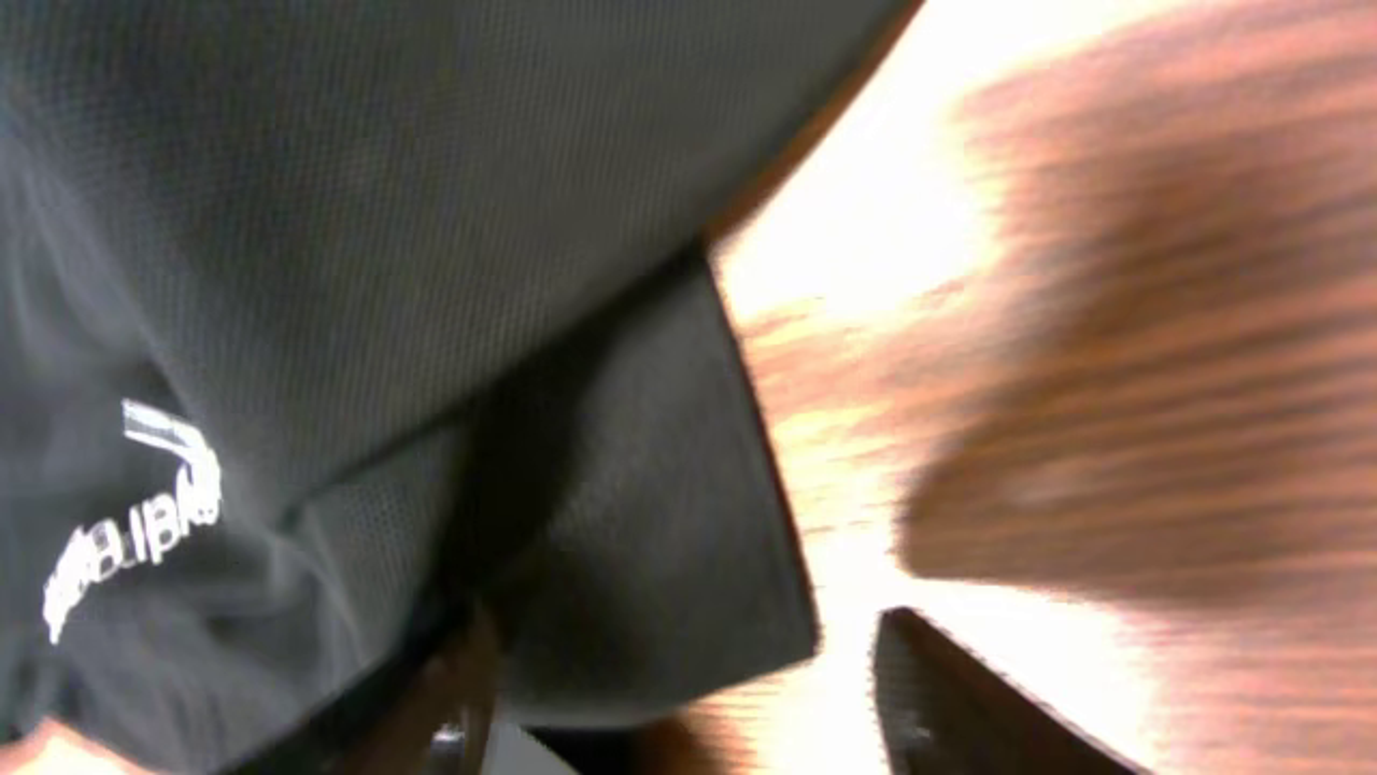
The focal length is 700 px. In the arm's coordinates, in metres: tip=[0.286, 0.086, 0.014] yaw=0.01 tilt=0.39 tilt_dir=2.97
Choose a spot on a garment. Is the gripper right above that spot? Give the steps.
Garment: pixel (375, 377)
Where the gripper would land: (732, 554)
Gap right in the picture ≈ -0.048 m
Gap up in the picture ≈ 0.031 m
Picture right, in the arm's axes = (cos(yaw), sin(yaw)) = (cos(0.01), sin(0.01)) = (1.000, 0.010)
Picture up, in the arm's axes = (-sin(yaw), cos(yaw)) = (-0.010, 1.000)
Move = gap right × picture right + gap up × picture up = -0.048 × (1.000, 0.010) + 0.031 × (-0.010, 1.000) = (-0.048, 0.031) m
Goal = tip + move = (0.286, 0.086) + (-0.048, 0.031) = (0.238, 0.117) m
Distance to move = √((-0.048)² + 0.031²) = 0.057 m
Lined up (within 0.02 m)? 0.057 ≥ 0.02, so no
